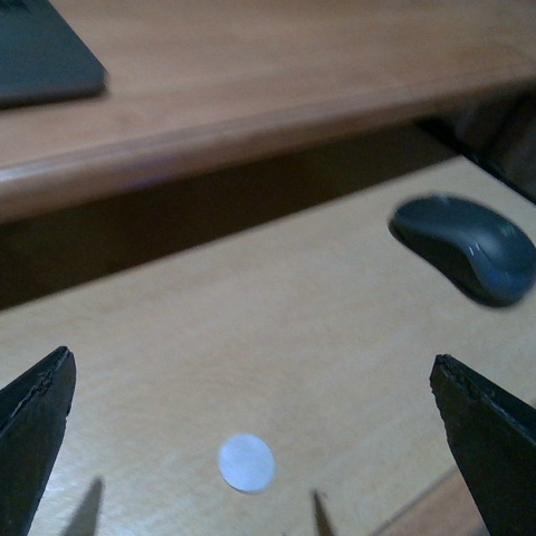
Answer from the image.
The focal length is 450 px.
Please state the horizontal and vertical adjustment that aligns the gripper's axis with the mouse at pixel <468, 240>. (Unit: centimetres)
right: 14.7; down: 4.8
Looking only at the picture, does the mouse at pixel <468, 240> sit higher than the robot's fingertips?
yes
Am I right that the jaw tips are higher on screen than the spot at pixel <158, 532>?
yes
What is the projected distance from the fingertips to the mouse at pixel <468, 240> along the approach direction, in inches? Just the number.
6.6
